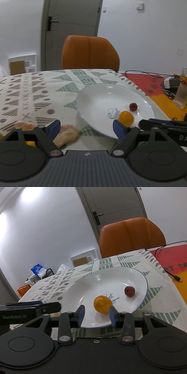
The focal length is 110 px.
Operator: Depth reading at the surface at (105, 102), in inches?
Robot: Approx. 12.2 inches.
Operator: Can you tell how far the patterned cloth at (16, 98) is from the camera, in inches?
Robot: Approx. 10.3 inches.
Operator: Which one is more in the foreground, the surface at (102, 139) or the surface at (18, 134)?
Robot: The surface at (18, 134).
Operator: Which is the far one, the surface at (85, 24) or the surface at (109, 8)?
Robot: The surface at (85, 24).
